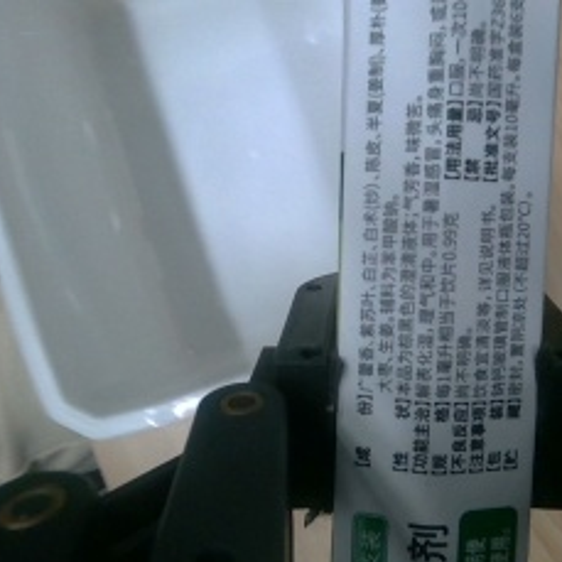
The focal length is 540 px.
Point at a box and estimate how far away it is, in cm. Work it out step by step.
Location: (445, 185)
Edge pixels: (340, 292), (544, 296)
Apparent size = sqrt((544 - 340)^2 + (296 - 292)^2) = 204 px
Physical size: about 3.1 cm
Distance = focal length * physical size / apparent size = 540 * 3.1 / 204 = 8.2 cm
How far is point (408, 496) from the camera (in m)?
0.08
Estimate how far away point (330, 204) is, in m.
0.32
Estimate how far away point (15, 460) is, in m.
0.36
